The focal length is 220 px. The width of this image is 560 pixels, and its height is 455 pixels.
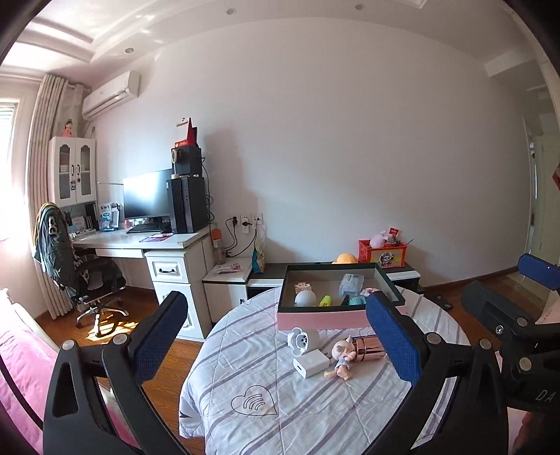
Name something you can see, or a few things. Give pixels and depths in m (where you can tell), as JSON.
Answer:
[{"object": "striped quilted cloth", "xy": [280, 403], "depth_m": 0.241}, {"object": "pig figurine", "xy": [340, 357], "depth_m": 0.301}, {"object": "small white fan", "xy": [302, 338], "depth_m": 0.362}, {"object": "office chair", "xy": [84, 280]}, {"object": "white charger", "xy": [312, 362], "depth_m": 0.303}, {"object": "rose-gold cylinder", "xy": [368, 348], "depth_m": 0.300}]

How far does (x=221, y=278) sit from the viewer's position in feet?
4.423

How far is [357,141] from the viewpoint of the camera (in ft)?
4.744

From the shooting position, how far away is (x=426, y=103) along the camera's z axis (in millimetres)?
1295

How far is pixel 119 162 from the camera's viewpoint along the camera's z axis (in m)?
1.648

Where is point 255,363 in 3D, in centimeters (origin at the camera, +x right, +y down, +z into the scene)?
(-3.5, 23.6, 32.7)

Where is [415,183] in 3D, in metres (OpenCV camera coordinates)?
(1.142, -0.381, 1.453)

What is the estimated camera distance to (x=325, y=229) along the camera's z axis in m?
1.593

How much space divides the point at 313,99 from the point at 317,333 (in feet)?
5.241

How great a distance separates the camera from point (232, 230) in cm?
163.5

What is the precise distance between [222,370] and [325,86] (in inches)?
70.87

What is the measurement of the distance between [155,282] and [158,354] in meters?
1.370

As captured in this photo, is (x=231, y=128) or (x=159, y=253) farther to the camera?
(x=231, y=128)

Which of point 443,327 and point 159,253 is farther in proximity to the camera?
point 159,253

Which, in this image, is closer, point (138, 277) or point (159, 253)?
point (159, 253)

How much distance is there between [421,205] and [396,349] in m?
1.845

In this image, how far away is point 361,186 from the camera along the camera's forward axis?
1508mm

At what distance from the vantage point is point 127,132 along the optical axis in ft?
5.188
